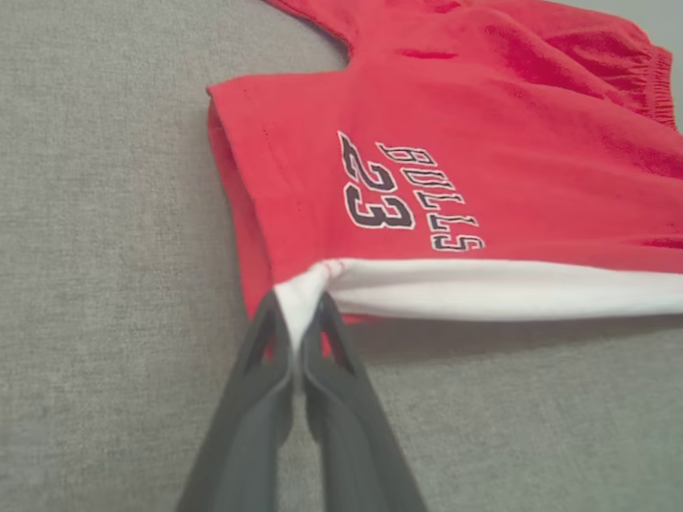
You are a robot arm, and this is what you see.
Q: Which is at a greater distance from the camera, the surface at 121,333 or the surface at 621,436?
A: the surface at 621,436
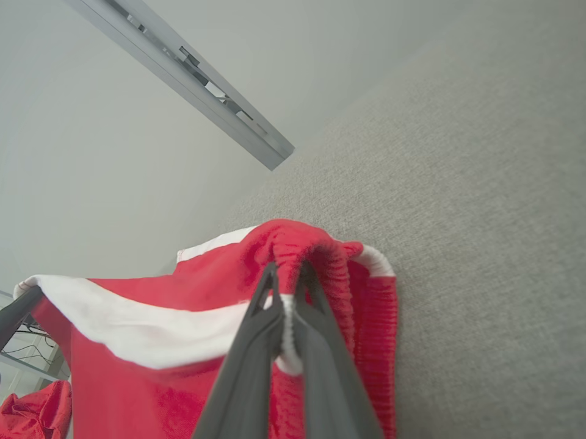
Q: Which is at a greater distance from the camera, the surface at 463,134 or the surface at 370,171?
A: the surface at 370,171
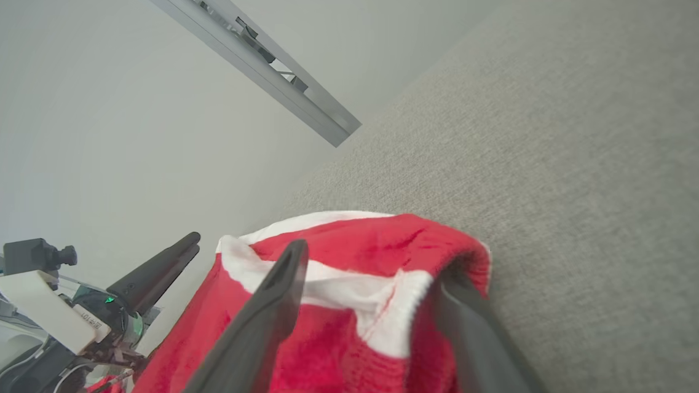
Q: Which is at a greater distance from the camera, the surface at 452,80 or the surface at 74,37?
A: the surface at 74,37
